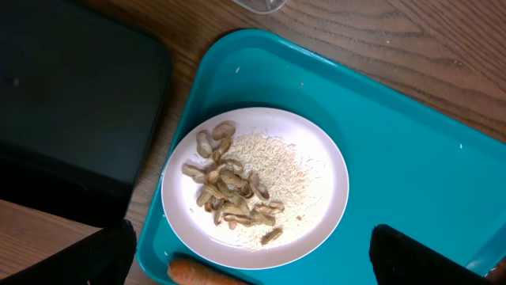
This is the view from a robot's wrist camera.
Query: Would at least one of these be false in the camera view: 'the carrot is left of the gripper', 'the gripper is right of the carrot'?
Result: No
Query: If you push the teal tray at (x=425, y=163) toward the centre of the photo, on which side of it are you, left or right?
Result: Right
